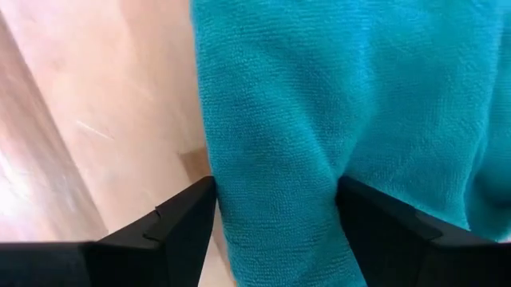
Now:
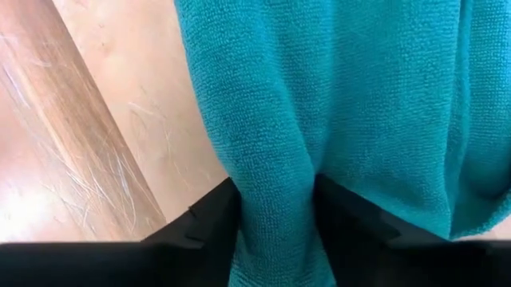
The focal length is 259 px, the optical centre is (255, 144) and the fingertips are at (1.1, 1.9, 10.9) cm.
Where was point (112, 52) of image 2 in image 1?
[63, 70]
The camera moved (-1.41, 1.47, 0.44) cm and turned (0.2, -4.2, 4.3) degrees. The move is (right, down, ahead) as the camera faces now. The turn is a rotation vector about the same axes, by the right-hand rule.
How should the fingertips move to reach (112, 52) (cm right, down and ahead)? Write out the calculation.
In image 1: (63, 70)
Lens distortion: small
With the camera's turn undone = (63, 70) rotated by (-0.2, 4.2, -4.3) degrees = (86, 88)
Parallax in y = 88 - 52 = 36 px
Pixels from centre = 88 - 144 = -56 px
Depth = (focal length * move down - pixels from centre * move ahead) / parallax = (259 * 1.47 - (-56) * 0.44) / 36 = (380.73 - (-24.64)) / 36 = 405.37 / 36 = 11.3 cm
Right of the camera = (x - centre x) * depth / focal length = (112 - 255) * 11.3 / 259 = -6.2 cm
Down from the camera = (y - centre y) * depth / focal length = (52 - 144) * 11.3 / 259 = -4.0 cm
Offset = (right, down, depth) - fingertips = (-6.2, -4.0, 11.3) - (1.1, 1.9, 10.9) = (-7.3, -5.9, 0.4) cm
Between the fingers? no
